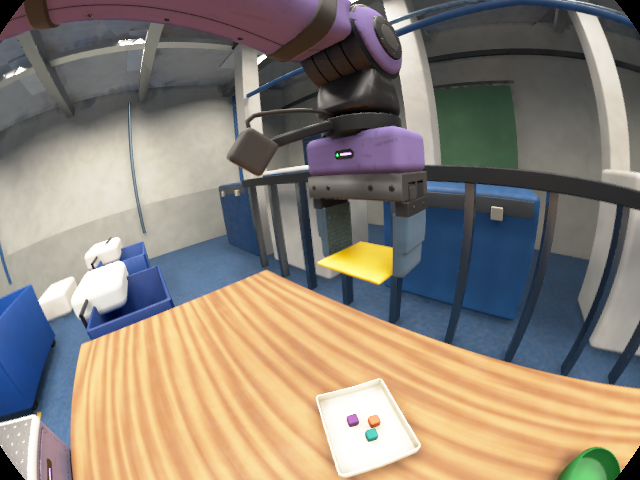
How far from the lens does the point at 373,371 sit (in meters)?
0.453

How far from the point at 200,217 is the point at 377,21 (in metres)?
5.668

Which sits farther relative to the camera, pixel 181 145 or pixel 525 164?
pixel 181 145

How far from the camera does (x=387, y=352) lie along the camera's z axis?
0.504 meters

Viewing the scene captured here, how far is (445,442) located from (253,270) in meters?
3.180

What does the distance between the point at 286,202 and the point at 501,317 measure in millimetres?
2699

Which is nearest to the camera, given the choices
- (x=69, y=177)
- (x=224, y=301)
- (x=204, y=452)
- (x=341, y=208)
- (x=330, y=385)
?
(x=341, y=208)

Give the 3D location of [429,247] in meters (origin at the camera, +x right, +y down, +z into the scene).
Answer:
(0.981, 0.067, 1.896)

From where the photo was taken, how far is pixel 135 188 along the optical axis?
12.144ft

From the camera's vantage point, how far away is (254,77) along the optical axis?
2.923m

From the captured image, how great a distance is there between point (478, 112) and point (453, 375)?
158.08 inches

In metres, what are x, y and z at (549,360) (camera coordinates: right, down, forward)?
(1.695, 0.890, 0.902)

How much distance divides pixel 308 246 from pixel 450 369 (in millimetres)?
2038

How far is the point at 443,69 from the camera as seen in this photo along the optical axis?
2.862m

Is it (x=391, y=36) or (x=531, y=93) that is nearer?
(x=391, y=36)

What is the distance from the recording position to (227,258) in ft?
12.408

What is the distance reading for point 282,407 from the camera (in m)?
0.379

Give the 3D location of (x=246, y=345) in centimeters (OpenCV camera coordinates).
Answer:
(-20.6, 29.5, 57.3)

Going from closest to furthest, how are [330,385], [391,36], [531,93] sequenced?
[391,36] → [330,385] → [531,93]

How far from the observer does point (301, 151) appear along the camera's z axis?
6.078 meters

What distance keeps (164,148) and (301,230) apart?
424.2 cm

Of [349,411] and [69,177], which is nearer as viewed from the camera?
[349,411]

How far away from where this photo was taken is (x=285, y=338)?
0.598 meters
